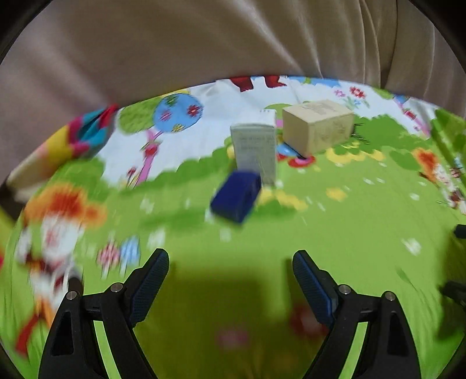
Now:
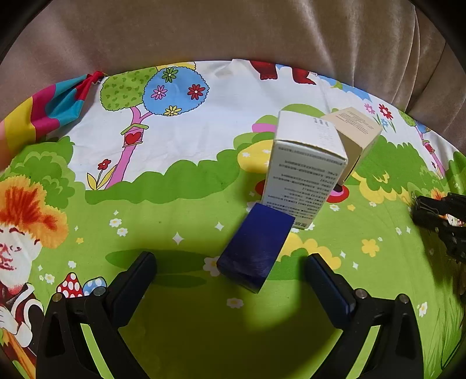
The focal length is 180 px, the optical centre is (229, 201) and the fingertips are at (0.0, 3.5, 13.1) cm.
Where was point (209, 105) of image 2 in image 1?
[204, 119]
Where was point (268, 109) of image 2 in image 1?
[249, 114]
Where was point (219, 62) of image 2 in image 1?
[206, 85]
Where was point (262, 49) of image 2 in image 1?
[237, 67]
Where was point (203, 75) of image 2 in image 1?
[196, 97]
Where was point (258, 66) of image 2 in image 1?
[237, 81]
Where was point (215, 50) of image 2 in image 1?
[202, 76]
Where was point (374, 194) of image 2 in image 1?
[340, 158]
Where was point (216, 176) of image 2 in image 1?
[212, 165]
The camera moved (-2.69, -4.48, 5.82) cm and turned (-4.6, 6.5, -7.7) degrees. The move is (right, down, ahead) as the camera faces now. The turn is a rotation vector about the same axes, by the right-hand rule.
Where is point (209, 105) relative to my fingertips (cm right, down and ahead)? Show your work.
Match in image 1: (204, 119)
Lens distortion: too large to triangulate
Depth by eye ≈ 22.2 cm
Right of the camera ≈ -2.8 cm
Down from the camera ≈ -13.2 cm
Offset = (right, down, depth) − fingertips = (-2.8, -13.2, 22.2) − (0.0, 3.5, 13.1) = (-2.8, -16.7, 9.1) cm
Would the fingertips close on that exact spot? no
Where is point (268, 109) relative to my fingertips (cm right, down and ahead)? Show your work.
Match in image 1: (249, 114)
Lens distortion: large, but it mostly cancels out here
Corrected for the turn = (249, 114) rotated by (4.6, -6.5, 7.7) degrees = (242, 99)
Shift in x = 242 − 268 = -26 px
Pixels from centre = 242 − 229 = 13 px
Depth = (focal length × move right − pixels from centre × move ahead) ÷ shift = (180 × (-2.69) − 13 × 5.82) ÷ (-26) = (-484.2 − 75.66) ÷ (-26) = -559.86 ÷ (-26) = 21.5 cm
Right of the camera ≈ 5.3 cm
Down from the camera ≈ -12.3 cm
Offset = (right, down, depth) − fingertips = (5.3, -12.3, 21.5) − (0.0, 3.5, 13.1) = (5.3, -15.8, 8.4) cm
Would the fingertips close on that exact spot? no
